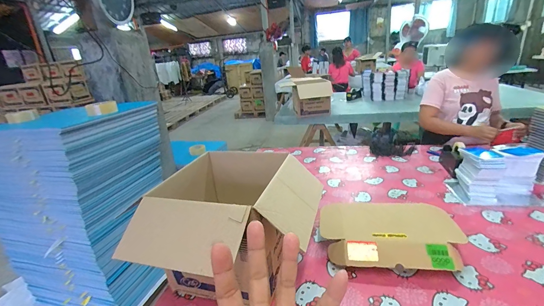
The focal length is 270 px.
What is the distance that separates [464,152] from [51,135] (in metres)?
1.697

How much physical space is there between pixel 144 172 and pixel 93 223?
1.290 ft

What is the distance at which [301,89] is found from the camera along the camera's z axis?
93.37 inches

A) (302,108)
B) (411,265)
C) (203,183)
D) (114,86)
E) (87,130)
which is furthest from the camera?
(302,108)

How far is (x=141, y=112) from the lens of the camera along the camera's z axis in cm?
151.7

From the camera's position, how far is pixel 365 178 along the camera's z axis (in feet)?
4.040

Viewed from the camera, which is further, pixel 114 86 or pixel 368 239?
pixel 114 86

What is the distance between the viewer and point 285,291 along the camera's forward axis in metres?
0.225

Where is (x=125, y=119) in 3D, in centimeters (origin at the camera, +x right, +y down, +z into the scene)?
(-77.8, -18.1, 143.0)

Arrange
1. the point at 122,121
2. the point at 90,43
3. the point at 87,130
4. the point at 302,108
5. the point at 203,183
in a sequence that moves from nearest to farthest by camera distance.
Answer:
the point at 203,183 → the point at 87,130 → the point at 122,121 → the point at 90,43 → the point at 302,108

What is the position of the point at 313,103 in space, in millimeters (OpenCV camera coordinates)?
(376, -450, 2445)

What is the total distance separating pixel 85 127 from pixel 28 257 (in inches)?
38.08

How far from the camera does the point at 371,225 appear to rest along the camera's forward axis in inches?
31.26

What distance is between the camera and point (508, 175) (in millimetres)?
1000

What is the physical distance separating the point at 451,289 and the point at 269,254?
0.460 metres

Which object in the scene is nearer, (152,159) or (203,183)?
(203,183)

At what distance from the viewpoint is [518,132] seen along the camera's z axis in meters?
1.345

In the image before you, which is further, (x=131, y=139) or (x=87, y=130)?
(x=131, y=139)

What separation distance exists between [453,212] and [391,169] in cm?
38.5

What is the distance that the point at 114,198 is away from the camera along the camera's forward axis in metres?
1.429

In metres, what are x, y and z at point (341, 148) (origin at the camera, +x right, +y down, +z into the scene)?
(0.415, -0.024, 1.615)

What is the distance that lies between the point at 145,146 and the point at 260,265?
5.150 feet

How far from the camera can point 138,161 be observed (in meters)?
1.570
